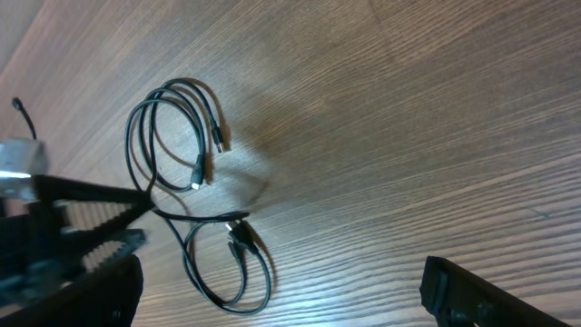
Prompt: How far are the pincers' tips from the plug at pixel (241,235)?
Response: Roughly 27.8 centimeters.

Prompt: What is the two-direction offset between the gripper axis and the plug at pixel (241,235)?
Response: Left by 5.9 centimeters; down by 16.0 centimeters.

